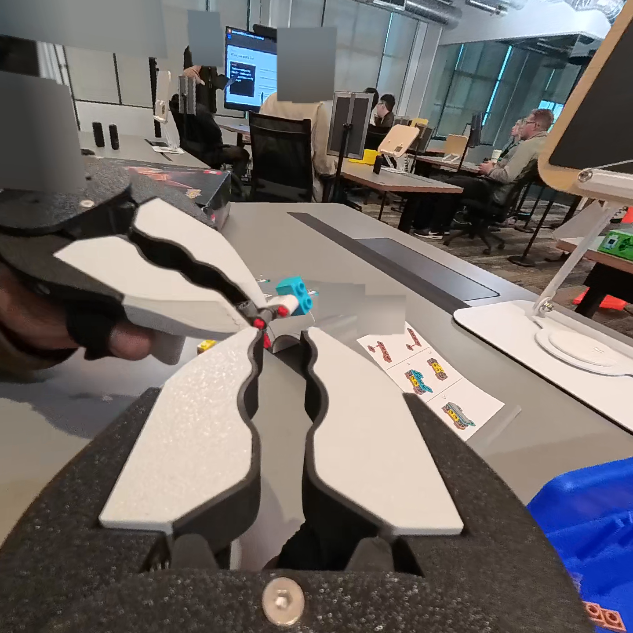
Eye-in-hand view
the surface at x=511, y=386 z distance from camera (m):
0.34
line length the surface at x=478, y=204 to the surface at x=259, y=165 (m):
2.46
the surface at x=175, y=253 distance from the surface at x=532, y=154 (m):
4.20
